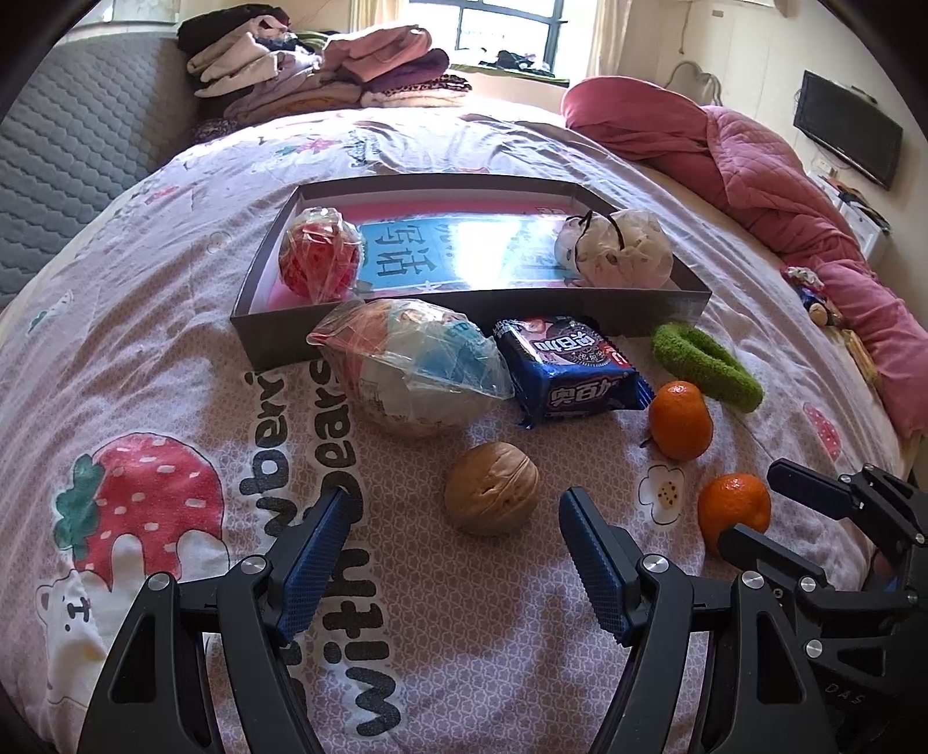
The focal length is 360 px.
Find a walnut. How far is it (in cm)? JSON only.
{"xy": [491, 488], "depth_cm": 11.4}
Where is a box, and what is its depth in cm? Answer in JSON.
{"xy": [272, 323], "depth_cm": 15.0}
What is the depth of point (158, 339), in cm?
17.7
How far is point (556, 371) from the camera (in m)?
0.138
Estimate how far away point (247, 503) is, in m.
0.119
